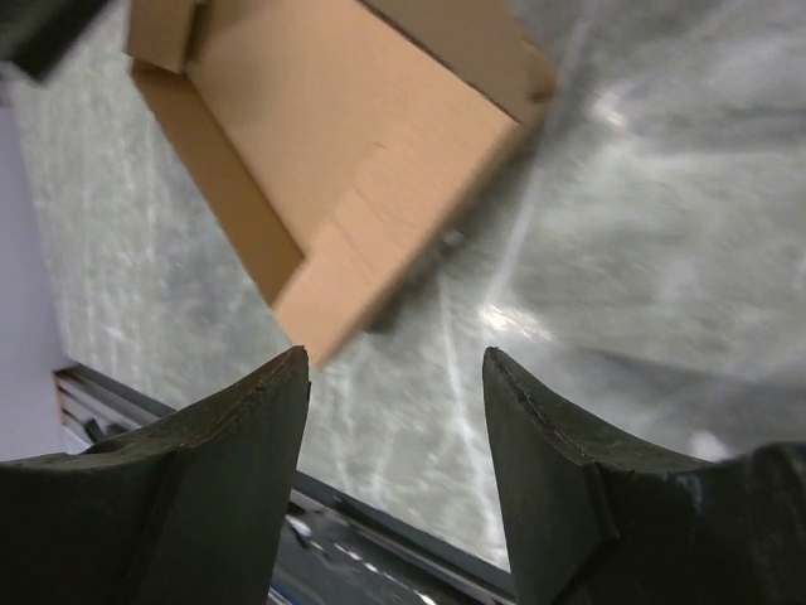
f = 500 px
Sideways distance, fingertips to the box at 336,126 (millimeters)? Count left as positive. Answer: 29
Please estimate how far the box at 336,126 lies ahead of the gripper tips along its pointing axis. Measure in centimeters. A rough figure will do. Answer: 11
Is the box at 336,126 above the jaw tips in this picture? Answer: yes
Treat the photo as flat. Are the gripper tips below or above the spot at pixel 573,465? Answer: above
